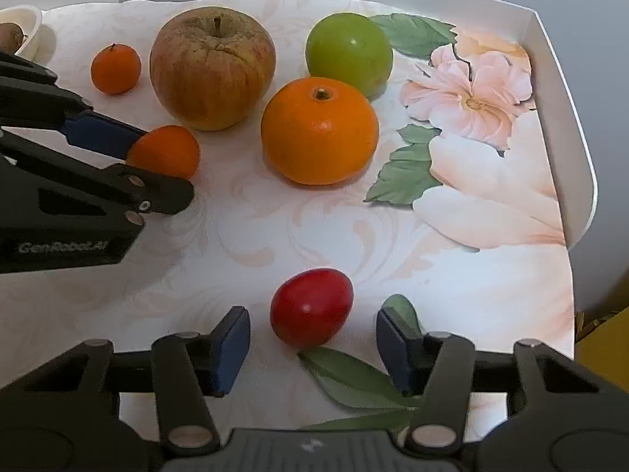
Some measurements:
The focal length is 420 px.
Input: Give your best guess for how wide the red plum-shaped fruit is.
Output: About 1.4 inches
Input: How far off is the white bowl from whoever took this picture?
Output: About 11.7 inches
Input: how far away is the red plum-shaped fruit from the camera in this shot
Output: About 5.9 inches
